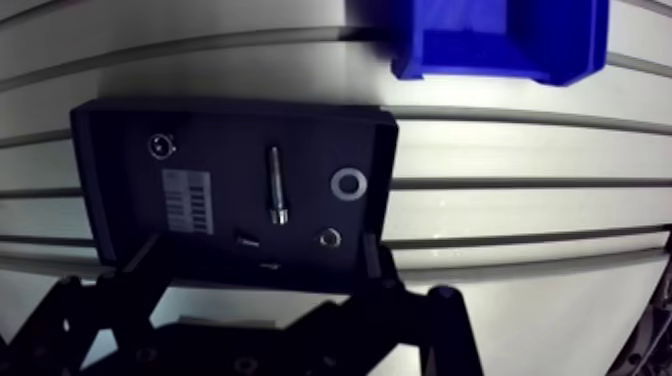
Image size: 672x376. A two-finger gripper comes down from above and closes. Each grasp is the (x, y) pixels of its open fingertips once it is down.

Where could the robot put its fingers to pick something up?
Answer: [[240, 190], [314, 182]]

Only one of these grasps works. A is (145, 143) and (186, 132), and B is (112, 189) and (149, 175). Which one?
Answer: A

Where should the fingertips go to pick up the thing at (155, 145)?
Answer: [[141, 146], [193, 136]]

